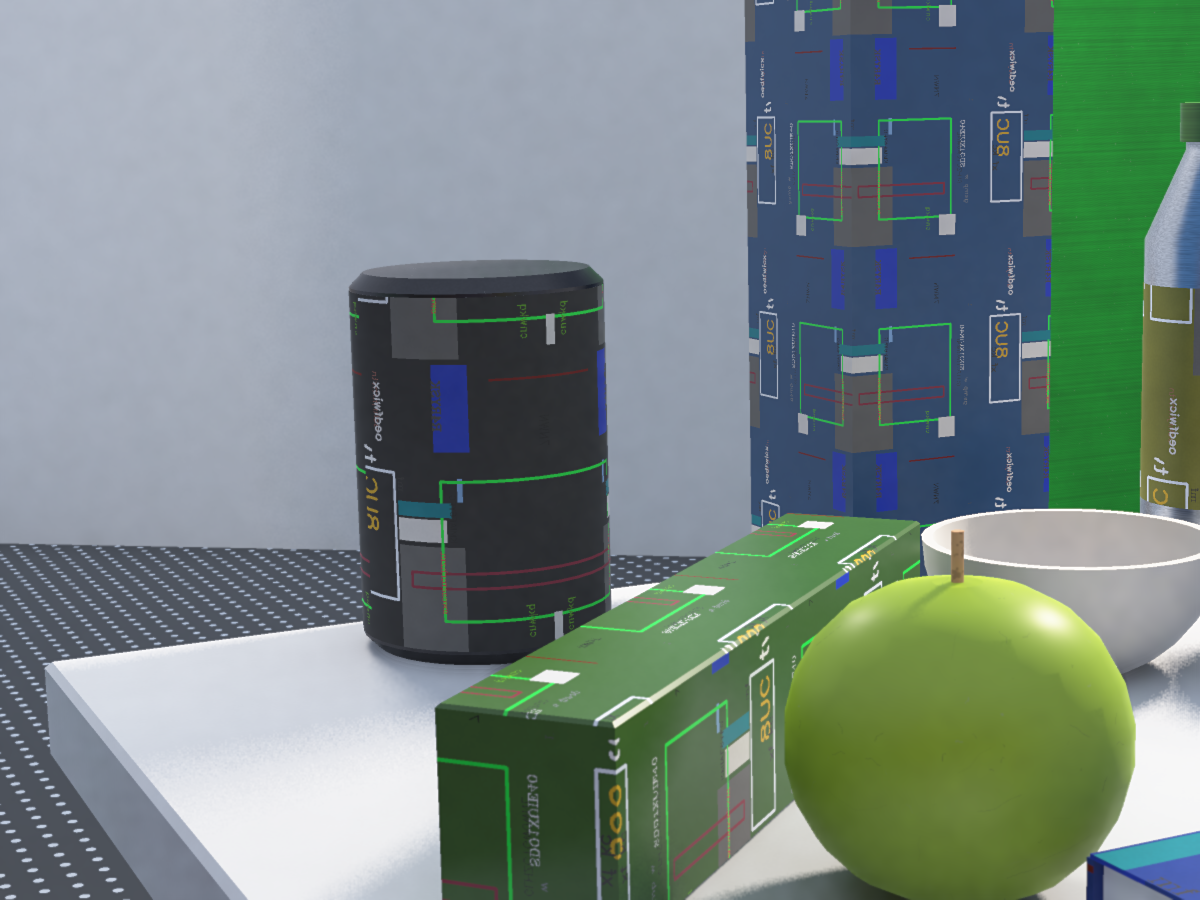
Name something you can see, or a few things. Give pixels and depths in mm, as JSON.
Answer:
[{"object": "can", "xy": [480, 456], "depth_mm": 588}, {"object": "box", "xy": [650, 722], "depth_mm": 401}]

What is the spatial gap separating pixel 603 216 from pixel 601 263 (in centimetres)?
8.6

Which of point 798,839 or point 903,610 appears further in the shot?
point 798,839

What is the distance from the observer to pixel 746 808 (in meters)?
0.451

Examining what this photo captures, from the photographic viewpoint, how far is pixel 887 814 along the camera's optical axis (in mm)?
392

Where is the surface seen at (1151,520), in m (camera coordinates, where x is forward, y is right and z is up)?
(0.608, 0.158, -0.020)

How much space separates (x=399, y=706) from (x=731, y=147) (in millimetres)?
3334

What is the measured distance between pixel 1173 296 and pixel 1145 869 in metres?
0.369

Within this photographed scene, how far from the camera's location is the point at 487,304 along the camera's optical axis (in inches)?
22.89

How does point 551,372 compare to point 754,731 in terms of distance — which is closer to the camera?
point 754,731

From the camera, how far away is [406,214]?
13.016 feet

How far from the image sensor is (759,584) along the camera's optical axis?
493mm

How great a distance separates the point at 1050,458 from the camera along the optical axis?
2.078m

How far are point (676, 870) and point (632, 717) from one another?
4.1cm

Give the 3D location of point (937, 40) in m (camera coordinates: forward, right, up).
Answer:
(0.626, 0.100, 0.121)

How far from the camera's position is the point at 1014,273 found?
0.649 m

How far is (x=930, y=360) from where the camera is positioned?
0.641 meters

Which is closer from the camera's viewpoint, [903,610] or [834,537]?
[903,610]
